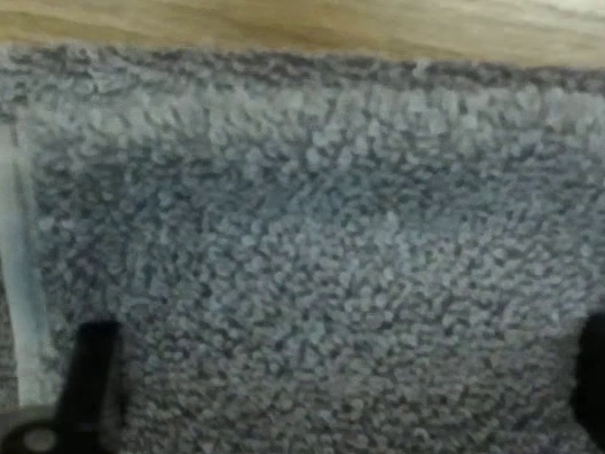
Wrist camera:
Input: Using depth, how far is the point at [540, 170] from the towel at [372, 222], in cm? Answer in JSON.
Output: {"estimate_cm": 3.1}
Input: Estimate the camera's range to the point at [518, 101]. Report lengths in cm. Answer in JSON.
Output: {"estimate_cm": 15.5}
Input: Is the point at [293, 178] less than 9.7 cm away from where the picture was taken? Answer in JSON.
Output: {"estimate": false}
